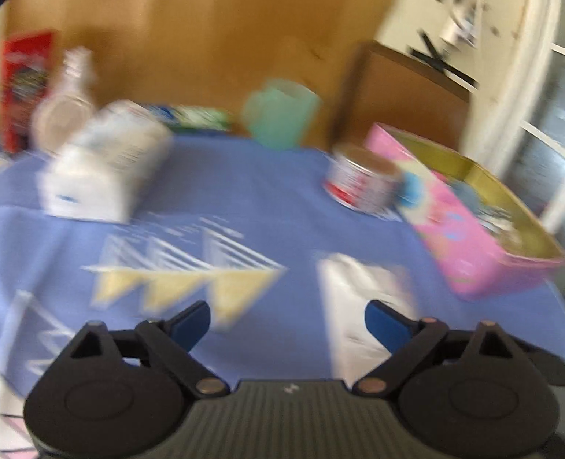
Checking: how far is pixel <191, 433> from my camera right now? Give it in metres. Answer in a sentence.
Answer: Measured from the camera, pixel <191, 433> is 0.040 m away.
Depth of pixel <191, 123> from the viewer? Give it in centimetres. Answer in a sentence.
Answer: Relative to the camera, pixel <191, 123> sits at a depth of 38.1 cm.
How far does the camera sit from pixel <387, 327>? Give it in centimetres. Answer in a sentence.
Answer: Seen from the camera, pixel <387, 327> lies at a depth of 11.6 cm.
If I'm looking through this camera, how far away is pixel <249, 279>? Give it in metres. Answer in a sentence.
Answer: In camera coordinates, pixel <249, 279> has a depth of 0.197 m.
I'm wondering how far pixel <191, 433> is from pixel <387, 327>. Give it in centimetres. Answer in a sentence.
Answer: The actual distance between pixel <387, 327> and pixel <191, 433> is close to 10.2 cm.
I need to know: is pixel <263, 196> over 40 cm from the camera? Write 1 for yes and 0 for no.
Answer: 0
